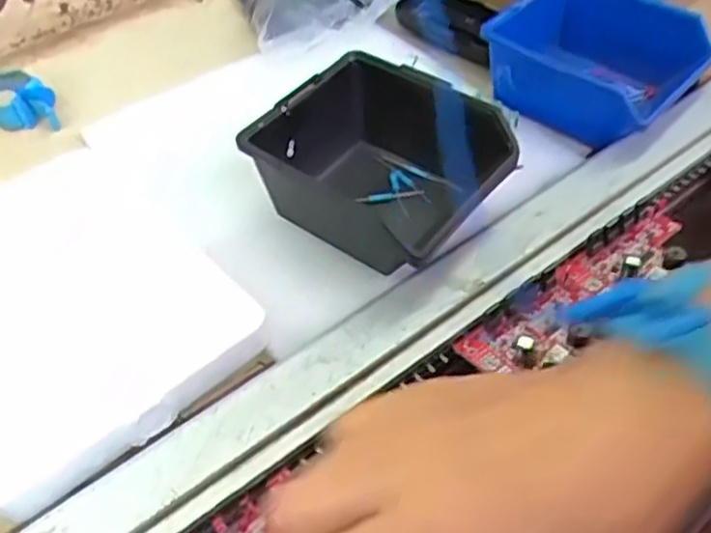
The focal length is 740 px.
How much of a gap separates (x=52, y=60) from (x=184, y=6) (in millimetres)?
130

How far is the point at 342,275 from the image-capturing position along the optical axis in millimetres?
455

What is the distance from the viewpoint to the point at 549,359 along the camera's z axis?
0.400 meters

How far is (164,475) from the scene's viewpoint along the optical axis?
0.349m

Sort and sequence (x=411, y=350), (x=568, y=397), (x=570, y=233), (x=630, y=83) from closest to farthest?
1. (x=568, y=397)
2. (x=411, y=350)
3. (x=570, y=233)
4. (x=630, y=83)

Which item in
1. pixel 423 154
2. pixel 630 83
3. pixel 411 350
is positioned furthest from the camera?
pixel 630 83

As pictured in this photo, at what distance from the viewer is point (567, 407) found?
231 millimetres

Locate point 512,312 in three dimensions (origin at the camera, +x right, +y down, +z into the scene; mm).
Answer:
(88, 26, 414)

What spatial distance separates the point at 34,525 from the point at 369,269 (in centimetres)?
22.1

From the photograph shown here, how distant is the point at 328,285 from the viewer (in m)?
0.458

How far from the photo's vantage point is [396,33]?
63.1cm

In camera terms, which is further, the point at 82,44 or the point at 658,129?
the point at 82,44

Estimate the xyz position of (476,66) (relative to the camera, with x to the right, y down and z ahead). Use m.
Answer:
(0.098, -0.162, 0.596)

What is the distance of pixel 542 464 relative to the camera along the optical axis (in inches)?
8.54

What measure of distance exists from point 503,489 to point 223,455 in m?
0.181

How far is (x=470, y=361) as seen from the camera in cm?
40.1

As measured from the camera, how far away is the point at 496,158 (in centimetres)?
46.6

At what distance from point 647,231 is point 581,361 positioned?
24.4cm

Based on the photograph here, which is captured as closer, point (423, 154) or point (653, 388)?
point (653, 388)

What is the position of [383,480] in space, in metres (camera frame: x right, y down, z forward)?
(0.008, 0.063, 0.217)

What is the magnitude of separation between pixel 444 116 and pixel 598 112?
0.433 feet

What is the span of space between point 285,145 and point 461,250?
0.130 meters
